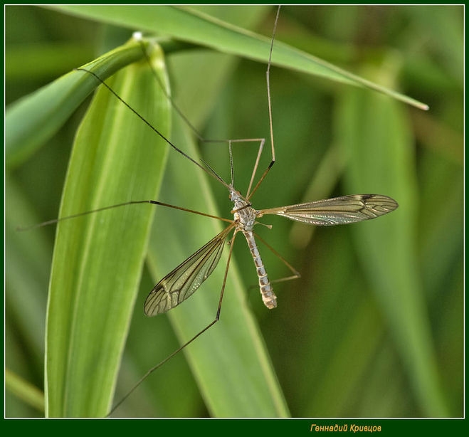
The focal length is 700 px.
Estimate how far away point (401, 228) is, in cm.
12.2
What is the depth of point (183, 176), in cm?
10.2
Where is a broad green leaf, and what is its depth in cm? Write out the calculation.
Pixel: (102, 240)
Edge pixels: (71, 416), (156, 49)
Size in the image = sqrt((156 - 71)^2 + (416 - 49)^2) = 377 px
True size ≈ 5.0 cm
Depth = focal length * true size / size in the image = 700 * 5.0 / 377 = 9.3 cm
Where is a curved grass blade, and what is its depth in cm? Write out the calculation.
Pixel: (222, 39)
Edge pixels: (54, 8), (427, 107)
Size in the image = sqrt((427 - 54)^2 + (107 - 8)^2) = 386 px
True size ≈ 5.1 cm
Depth = focal length * true size / size in the image = 700 * 5.1 / 386 = 9.2 cm
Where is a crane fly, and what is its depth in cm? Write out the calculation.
Pixel: (237, 225)
Edge pixels: (109, 413), (379, 194)
Size in the image = sqrt((379 - 109)^2 + (413 - 194)^2) = 348 px
True size ≈ 5.4 cm
Depth = focal length * true size / size in the image = 700 * 5.4 / 348 = 10.9 cm
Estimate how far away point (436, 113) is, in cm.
14.2
